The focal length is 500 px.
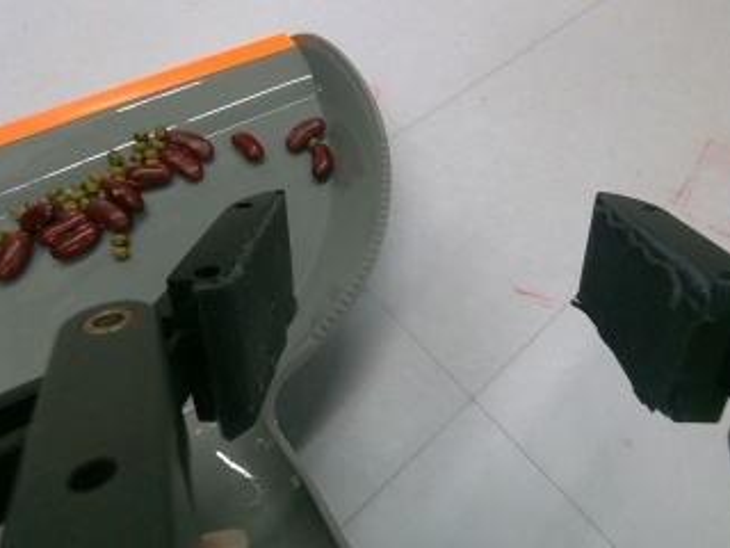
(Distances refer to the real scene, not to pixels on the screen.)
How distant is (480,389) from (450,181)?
79 millimetres

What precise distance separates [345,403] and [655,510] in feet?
0.307

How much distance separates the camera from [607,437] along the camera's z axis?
14.1 centimetres

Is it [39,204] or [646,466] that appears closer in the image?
[646,466]

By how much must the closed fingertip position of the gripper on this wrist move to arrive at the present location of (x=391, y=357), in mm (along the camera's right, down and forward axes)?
(-6, 31, 48)

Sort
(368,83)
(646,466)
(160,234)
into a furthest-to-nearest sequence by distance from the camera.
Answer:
(368,83) > (160,234) > (646,466)

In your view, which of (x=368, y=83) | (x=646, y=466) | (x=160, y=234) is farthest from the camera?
(x=368, y=83)

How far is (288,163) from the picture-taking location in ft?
0.631

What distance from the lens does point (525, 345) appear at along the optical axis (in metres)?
0.155

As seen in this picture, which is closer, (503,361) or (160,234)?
(503,361)

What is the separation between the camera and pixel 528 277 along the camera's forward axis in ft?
0.545

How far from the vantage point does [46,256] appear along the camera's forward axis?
17.4cm

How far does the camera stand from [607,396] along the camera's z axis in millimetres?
147

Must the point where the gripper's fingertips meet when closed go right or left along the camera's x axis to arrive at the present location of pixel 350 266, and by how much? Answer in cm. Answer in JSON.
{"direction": "left", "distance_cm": 1.9}

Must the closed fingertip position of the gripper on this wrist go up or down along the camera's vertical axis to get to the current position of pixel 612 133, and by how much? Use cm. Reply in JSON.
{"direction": "up", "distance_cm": 5.3}

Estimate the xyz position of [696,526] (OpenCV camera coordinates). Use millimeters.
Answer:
(93, 71, 130)

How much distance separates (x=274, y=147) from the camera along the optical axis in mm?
196

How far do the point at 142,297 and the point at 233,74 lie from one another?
0.330 feet

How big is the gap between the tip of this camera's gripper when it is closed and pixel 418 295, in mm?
59

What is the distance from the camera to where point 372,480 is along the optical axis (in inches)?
5.46

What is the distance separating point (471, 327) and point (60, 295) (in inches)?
5.22

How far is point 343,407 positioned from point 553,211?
10.3 cm

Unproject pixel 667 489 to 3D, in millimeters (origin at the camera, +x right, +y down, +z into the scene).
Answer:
(87, 62, 134)

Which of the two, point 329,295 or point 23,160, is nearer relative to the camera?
point 329,295

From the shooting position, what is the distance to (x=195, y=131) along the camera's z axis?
199 millimetres

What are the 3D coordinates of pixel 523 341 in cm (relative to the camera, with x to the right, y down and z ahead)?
(5.1, 2.2, 15.6)
